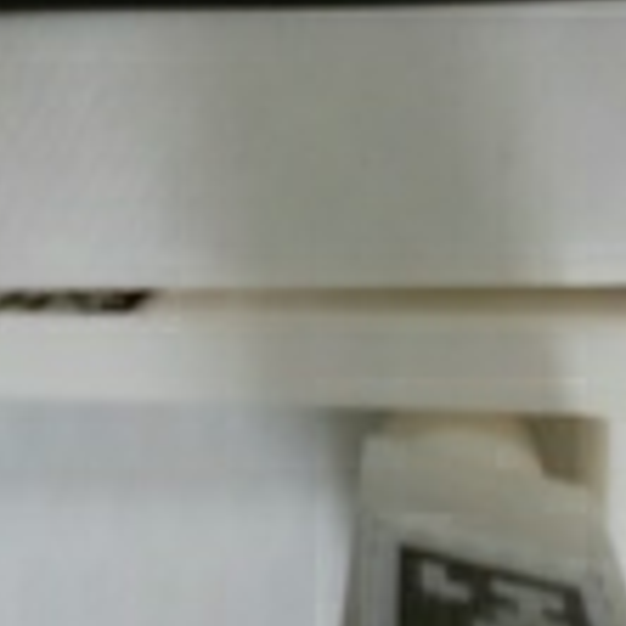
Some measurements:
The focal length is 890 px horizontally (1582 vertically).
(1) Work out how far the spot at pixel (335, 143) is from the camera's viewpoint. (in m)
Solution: 0.114 meters
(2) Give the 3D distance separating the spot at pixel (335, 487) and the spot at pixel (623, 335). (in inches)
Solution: 2.0 inches
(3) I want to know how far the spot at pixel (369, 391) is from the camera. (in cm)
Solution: 11.7 centimeters
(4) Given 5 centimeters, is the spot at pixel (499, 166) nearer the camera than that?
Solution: No
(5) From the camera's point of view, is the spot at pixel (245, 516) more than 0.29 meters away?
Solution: No
